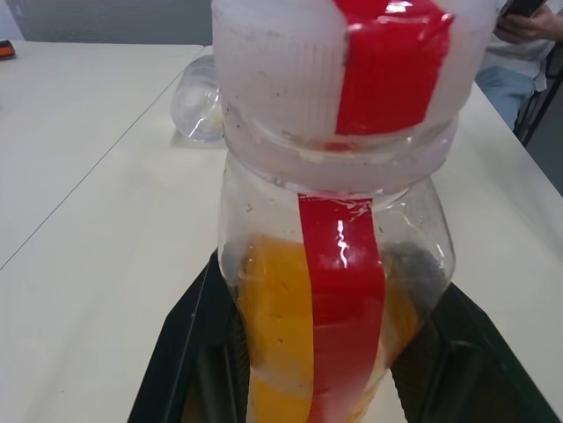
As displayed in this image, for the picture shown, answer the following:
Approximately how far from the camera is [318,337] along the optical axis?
61mm

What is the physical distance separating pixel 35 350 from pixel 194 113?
0.694ft

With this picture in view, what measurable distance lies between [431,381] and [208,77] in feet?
0.989

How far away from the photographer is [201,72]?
30.9 cm

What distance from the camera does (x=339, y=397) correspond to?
7.2 centimetres

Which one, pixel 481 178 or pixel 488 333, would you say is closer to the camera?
pixel 488 333

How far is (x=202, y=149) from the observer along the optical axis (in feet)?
1.076

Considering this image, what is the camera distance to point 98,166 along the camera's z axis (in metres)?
0.308

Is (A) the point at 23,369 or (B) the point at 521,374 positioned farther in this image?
(A) the point at 23,369

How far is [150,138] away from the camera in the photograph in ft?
1.122

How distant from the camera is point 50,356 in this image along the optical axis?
0.179 metres

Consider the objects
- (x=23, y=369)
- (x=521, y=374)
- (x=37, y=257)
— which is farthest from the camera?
(x=37, y=257)

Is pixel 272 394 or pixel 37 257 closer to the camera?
pixel 272 394

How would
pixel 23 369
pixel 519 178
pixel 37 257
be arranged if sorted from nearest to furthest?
pixel 23 369 < pixel 37 257 < pixel 519 178

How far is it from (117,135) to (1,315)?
0.204m

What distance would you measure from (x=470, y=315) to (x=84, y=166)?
327 millimetres

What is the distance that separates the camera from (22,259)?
0.751ft

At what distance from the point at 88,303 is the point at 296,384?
0.584ft

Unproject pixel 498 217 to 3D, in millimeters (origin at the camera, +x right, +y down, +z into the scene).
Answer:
(160, 2, 256)

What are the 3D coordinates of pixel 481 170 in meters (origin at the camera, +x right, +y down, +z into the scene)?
(0.172, -0.038, 0.299)

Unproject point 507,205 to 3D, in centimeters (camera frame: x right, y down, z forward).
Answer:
(17.3, -0.6, 26.5)

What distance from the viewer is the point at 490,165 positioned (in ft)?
1.001

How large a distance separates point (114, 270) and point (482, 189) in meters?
0.281
